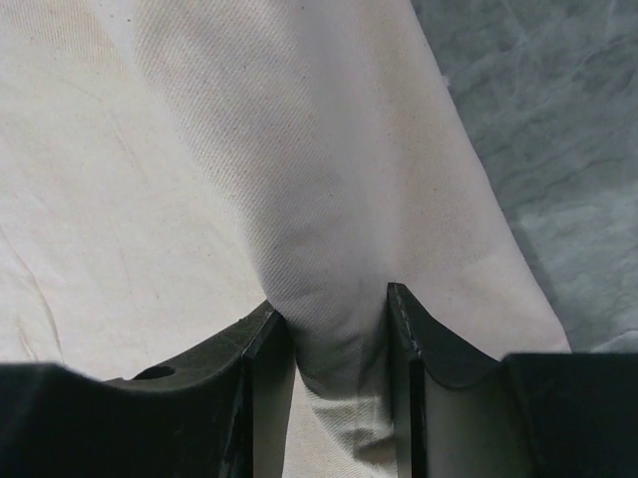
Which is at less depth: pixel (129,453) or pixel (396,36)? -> pixel (129,453)
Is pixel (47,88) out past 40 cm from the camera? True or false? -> false
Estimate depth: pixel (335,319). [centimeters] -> around 13.4 cm
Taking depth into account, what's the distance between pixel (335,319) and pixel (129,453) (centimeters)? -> around 9.5 cm
